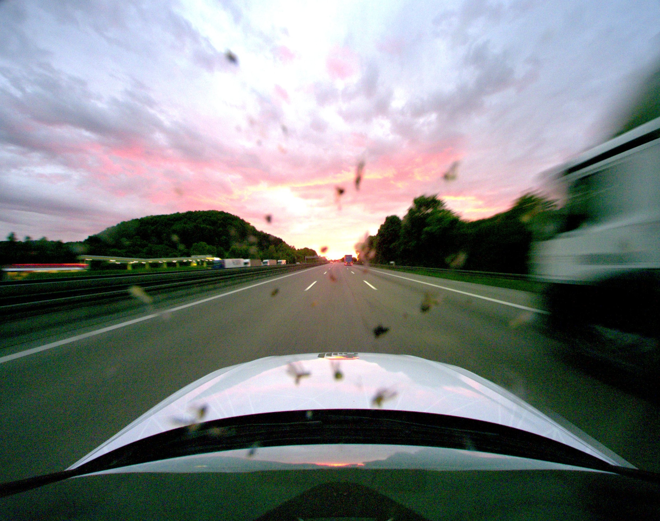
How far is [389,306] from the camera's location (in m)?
8.33

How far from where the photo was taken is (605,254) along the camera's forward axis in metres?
3.12

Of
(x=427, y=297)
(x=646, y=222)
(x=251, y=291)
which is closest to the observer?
(x=646, y=222)

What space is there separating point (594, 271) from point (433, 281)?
50.5 ft

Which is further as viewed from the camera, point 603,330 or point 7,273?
point 7,273

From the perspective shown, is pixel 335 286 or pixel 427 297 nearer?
pixel 427 297

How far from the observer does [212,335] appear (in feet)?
17.4

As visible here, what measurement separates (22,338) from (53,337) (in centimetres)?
58

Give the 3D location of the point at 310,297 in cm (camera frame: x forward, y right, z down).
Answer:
(1092, -109, 166)

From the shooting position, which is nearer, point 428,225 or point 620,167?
point 620,167

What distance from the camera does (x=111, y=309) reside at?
8.30m

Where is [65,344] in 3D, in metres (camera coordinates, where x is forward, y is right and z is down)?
(4.82, -5.26, 1.65)

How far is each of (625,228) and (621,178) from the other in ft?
2.05

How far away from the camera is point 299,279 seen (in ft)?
71.6

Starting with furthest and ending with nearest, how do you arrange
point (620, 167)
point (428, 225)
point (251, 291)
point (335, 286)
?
point (428, 225)
point (335, 286)
point (251, 291)
point (620, 167)

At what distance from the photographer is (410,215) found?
4251 cm

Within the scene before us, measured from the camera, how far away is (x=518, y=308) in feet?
25.4

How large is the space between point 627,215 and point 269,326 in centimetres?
624

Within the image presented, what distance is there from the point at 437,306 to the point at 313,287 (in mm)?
8168

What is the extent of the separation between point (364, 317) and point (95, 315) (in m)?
7.90

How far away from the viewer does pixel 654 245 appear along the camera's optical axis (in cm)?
262

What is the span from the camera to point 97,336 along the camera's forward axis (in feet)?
17.3

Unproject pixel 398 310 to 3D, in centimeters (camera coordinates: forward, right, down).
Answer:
(768, 199, 159)
